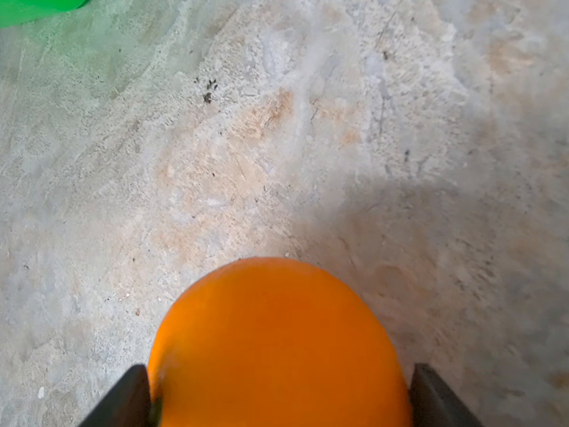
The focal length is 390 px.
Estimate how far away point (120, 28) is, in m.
0.255
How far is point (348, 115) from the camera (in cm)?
14.1
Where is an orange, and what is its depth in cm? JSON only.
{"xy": [274, 368], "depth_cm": 7.5}
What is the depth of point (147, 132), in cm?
22.1
